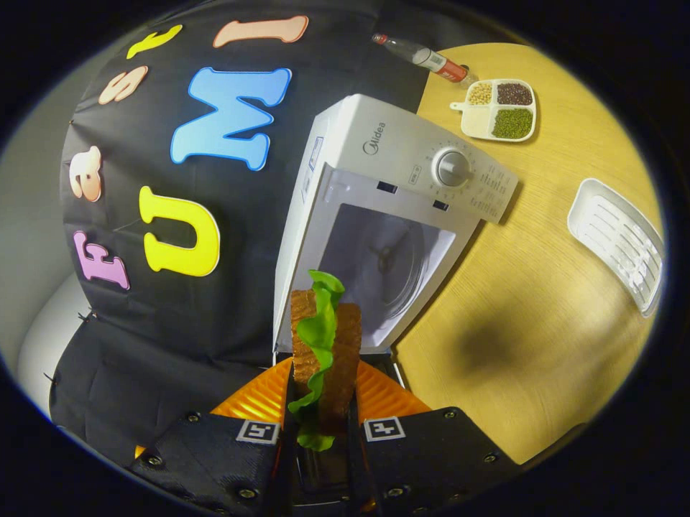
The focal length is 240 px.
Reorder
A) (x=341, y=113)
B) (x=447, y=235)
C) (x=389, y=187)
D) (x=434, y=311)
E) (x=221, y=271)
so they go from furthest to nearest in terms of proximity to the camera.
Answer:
(x=221, y=271)
(x=434, y=311)
(x=447, y=235)
(x=389, y=187)
(x=341, y=113)

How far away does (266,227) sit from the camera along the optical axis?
2.102 feet

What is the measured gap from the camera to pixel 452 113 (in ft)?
1.156

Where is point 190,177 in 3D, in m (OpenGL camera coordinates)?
(-0.429, 0.268, -0.508)

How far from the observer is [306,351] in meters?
0.109

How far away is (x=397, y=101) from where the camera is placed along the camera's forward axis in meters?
0.468

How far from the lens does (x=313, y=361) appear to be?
0.106 meters

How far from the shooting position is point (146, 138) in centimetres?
38.8

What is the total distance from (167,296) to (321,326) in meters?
0.881

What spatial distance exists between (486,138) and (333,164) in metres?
0.287

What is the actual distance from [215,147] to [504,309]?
0.734 metres

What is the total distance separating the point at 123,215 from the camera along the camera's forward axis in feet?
1.620

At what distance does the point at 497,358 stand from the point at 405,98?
680 mm

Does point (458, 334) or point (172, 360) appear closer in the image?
point (458, 334)

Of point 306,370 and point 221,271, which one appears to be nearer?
point 306,370

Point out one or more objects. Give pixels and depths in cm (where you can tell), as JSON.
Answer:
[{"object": "bottle", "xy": [427, 57]}, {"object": "ribbed white tray", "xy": [617, 240]}, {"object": "white microwave oven", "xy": [402, 165], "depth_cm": 18.8}, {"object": "wooden table", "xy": [538, 323]}]

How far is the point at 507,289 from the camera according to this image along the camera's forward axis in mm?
251

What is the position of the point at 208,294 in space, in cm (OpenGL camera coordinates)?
(-48.1, -14.6, -70.3)
